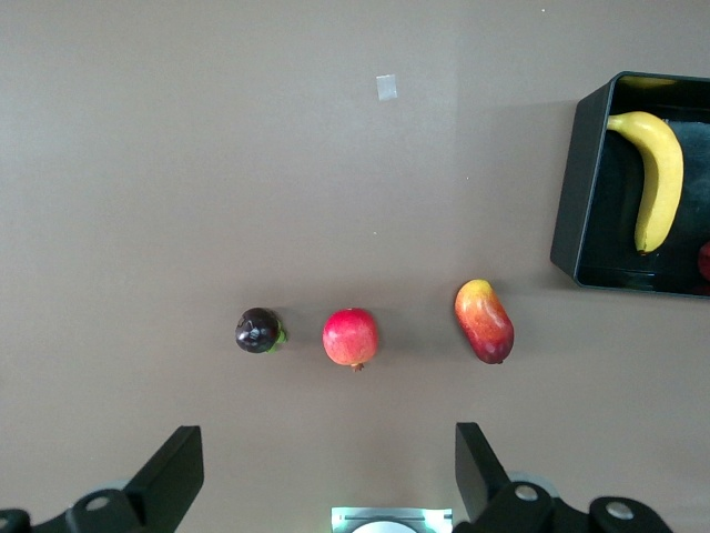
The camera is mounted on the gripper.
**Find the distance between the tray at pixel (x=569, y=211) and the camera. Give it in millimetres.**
approx. 549 mm

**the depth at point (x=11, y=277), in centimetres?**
approx. 63.1 cm

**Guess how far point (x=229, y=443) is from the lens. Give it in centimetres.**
approx. 67.8 cm

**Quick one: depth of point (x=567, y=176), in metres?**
approx. 0.569 m

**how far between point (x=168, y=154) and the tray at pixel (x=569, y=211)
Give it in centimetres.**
approx. 53.9 cm

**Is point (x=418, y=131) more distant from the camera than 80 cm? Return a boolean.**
false

